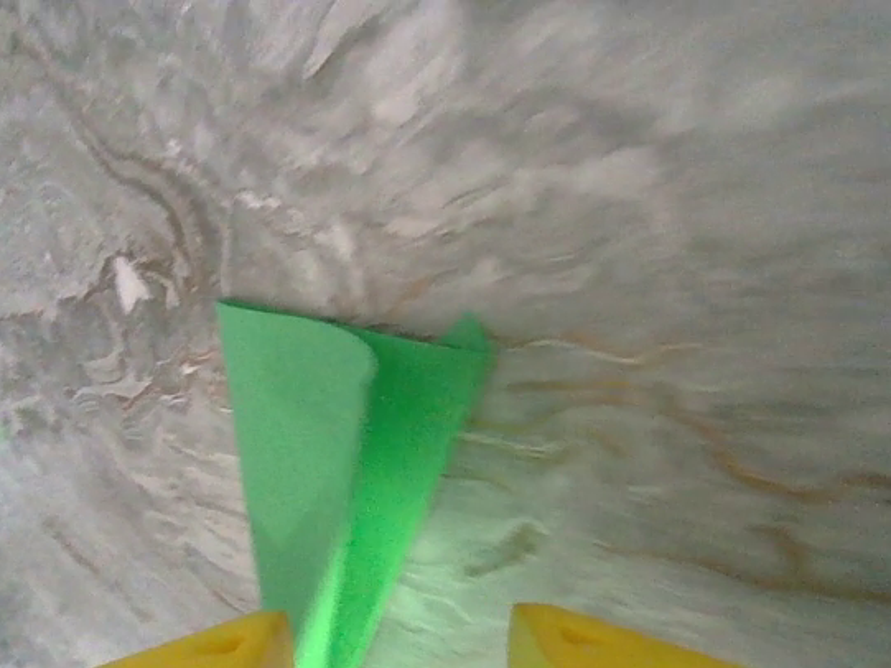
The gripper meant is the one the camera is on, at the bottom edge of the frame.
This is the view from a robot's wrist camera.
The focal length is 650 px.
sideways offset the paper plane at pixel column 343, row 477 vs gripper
left 1.3 cm

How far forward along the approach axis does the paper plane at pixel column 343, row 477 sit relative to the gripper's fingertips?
~6.3 cm

